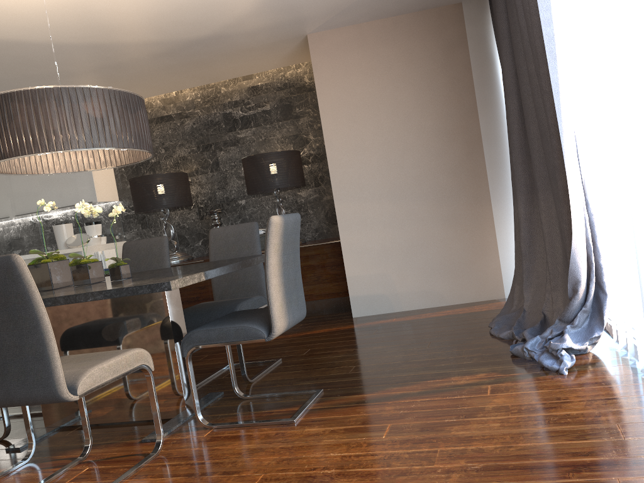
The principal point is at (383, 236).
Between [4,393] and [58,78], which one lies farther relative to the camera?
[58,78]

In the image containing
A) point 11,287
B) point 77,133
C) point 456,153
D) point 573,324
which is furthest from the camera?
point 456,153

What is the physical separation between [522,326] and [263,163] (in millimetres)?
3026

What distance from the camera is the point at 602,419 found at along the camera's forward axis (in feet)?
6.89

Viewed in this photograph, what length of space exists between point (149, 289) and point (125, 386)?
916 millimetres

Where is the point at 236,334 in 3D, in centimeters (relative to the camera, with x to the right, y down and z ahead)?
(-68, 46, 258)

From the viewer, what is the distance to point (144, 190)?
5.64 meters

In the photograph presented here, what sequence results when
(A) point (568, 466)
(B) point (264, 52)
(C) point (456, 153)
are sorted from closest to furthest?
(A) point (568, 466) → (C) point (456, 153) → (B) point (264, 52)

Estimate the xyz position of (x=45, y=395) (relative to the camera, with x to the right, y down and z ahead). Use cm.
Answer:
(-122, 58, 200)

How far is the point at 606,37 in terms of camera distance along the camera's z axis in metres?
2.37

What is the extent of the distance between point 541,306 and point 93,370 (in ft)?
8.31

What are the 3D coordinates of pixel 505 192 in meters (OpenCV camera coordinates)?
(1.03, -0.36, 4.65)

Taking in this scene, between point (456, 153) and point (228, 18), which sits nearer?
point (228, 18)

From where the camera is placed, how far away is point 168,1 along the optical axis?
3.69 m

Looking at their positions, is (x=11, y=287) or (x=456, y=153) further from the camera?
(x=456, y=153)

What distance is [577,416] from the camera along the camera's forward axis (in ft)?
7.12

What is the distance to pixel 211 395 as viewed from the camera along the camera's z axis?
3.16 meters

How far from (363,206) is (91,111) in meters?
2.51

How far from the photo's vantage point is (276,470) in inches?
82.7

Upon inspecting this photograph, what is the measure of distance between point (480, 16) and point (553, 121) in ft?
7.02

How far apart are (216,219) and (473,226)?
2751mm

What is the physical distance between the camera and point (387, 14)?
15.1 ft

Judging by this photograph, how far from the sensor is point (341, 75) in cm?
477
